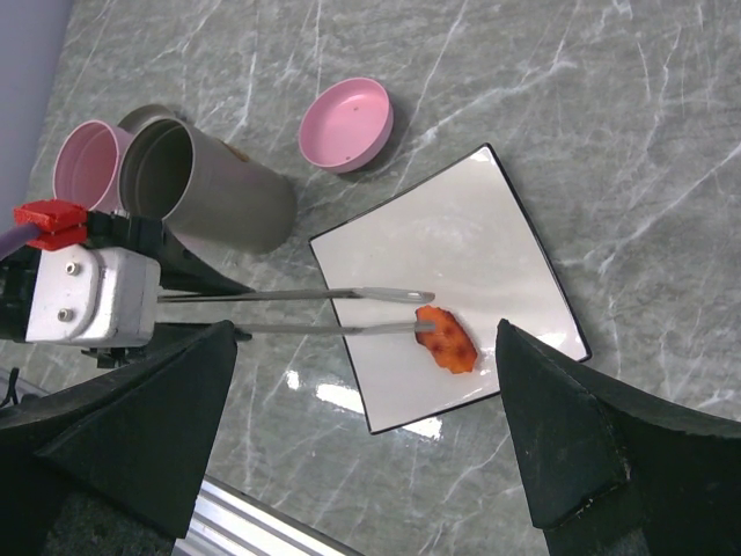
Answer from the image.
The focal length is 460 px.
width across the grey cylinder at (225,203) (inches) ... 3.7
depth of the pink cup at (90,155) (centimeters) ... 51.2
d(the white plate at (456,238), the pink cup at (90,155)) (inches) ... 16.6
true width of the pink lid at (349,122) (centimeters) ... 11.2
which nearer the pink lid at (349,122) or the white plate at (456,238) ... white plate
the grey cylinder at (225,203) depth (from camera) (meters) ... 0.443
